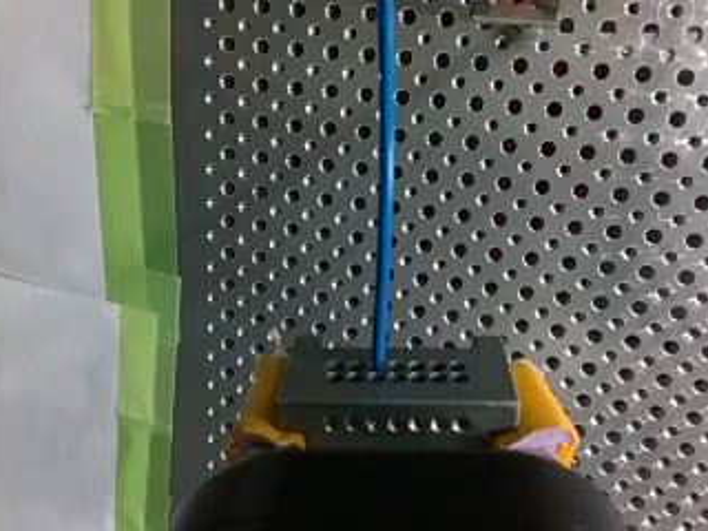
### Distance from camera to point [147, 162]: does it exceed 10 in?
Yes.

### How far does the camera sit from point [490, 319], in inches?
15.1 in, roughly.

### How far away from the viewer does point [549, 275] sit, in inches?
14.5 in.

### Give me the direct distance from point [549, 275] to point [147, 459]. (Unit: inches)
It comes to 11.9 in.

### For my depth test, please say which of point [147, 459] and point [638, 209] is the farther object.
Point [147, 459].

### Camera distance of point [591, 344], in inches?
About 14.5 in from the camera.

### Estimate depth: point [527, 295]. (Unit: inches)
Close to 14.8 in.

